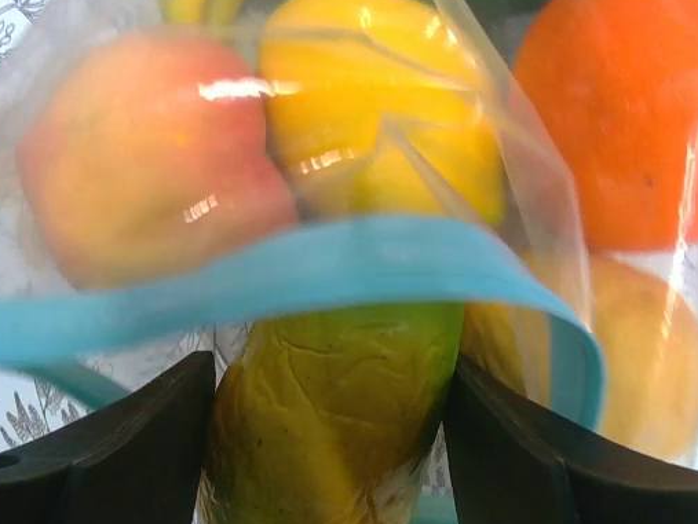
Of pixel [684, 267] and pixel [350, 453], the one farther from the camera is pixel [684, 267].
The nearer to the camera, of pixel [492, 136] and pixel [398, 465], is pixel [398, 465].
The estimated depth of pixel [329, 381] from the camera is 115 mm.
